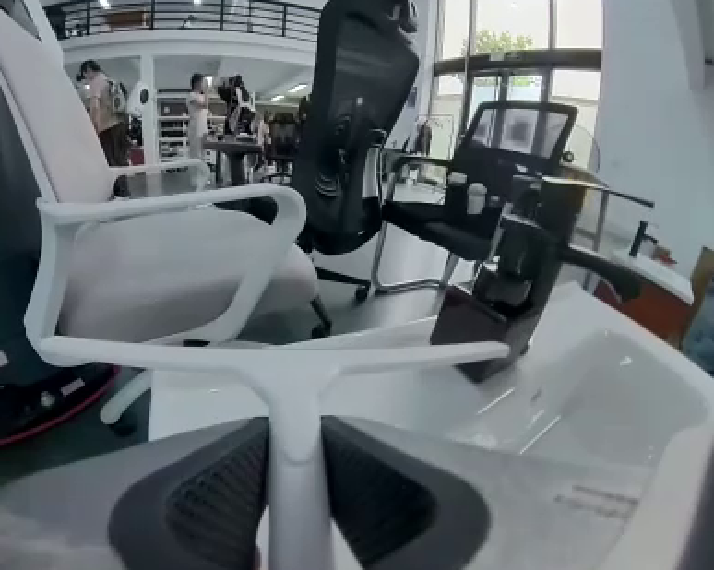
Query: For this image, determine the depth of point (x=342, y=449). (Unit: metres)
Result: The camera is separated from point (x=342, y=449) by 0.092 m.
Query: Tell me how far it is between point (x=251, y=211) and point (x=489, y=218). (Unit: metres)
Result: The vector from point (x=251, y=211) to point (x=489, y=218) has a length of 0.888 m.
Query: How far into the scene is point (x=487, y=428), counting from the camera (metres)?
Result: Looking through the camera, point (x=487, y=428) is about 0.196 m away.
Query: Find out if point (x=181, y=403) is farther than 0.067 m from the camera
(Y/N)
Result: Y
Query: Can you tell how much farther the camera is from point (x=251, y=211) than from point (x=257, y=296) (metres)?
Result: Compared with point (x=257, y=296), point (x=251, y=211) is farther from the lens by 0.431 m.
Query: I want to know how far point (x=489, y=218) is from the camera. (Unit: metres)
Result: The range from the camera to point (x=489, y=218) is 1.077 m.
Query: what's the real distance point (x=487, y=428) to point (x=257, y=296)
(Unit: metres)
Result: In the real scene, point (x=487, y=428) and point (x=257, y=296) are separated by 0.293 m, point to point.
